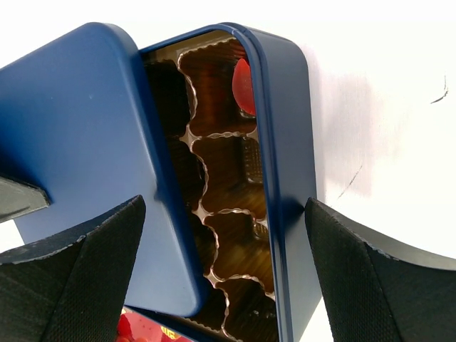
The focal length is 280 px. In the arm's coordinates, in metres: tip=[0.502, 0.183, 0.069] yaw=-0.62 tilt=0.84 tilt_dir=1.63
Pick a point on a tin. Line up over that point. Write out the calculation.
Tin: at (288, 142)
Spot straight below the gripper: (252, 190)
Gap right in the image ≈ 0.031 m
Gap up in the image ≈ 0.036 m
Image right, in the arm's axes = (cos(yaw), sin(yaw)) = (cos(-0.62), sin(-0.62)) = (0.814, -0.581)
Image up, in the arm's axes = (-sin(yaw), cos(yaw)) = (0.581, 0.814)
Move = gap right · image right + gap up · image up = 0.031 · (0.814, -0.581) + 0.036 · (0.581, 0.814) = (0.046, 0.011) m
Target = tip + move = (0.502, 0.183) + (0.046, 0.011) = (0.548, 0.194) m
Length of the move = √(0.046² + 0.011²) = 0.047 m
Lined up already (within 0.02 m)? 0.047 ≥ 0.02, so no
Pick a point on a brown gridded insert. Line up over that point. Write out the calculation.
Brown gridded insert: at (228, 164)
Spot straight below the gripper: (252, 190)
Gap right in the image ≈ -0.016 m
Gap up in the image ≈ 0.016 m
Image right, in the arm's axes = (cos(yaw), sin(yaw)) = (cos(-0.62), sin(-0.62)) = (0.814, -0.581)
Image up, in the arm's axes = (-sin(yaw), cos(yaw)) = (0.581, 0.814)
Move = gap right · image right + gap up · image up = -0.016 · (0.814, -0.581) + 0.016 · (0.581, 0.814) = (-0.004, 0.022) m
Target = tip + move = (0.502, 0.183) + (-0.004, 0.022) = (0.498, 0.205) m
Length of the move = √((-0.004)² + 0.022²) = 0.022 m
Lined up already (within 0.02 m)? 0.022 ≥ 0.02, so no
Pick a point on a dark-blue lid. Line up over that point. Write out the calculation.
Dark-blue lid: at (78, 128)
Spot straight below the gripper: (252, 190)
Gap right in the image ≈ -0.087 m
Gap up in the image ≈ 0.037 m
Image right, in the arm's axes = (cos(yaw), sin(yaw)) = (cos(-0.62), sin(-0.62)) = (0.814, -0.581)
Image up, in the arm's axes = (-sin(yaw), cos(yaw)) = (0.581, 0.814)
Move = gap right · image right + gap up · image up = -0.087 · (0.814, -0.581) + 0.037 · (0.581, 0.814) = (-0.049, 0.081) m
Target = tip + move = (0.502, 0.183) + (-0.049, 0.081) = (0.453, 0.264) m
Length of the move = √((-0.049)² + 0.081²) = 0.095 m
Lined up already (within 0.02 m)? 0.095 ≥ 0.02, so no
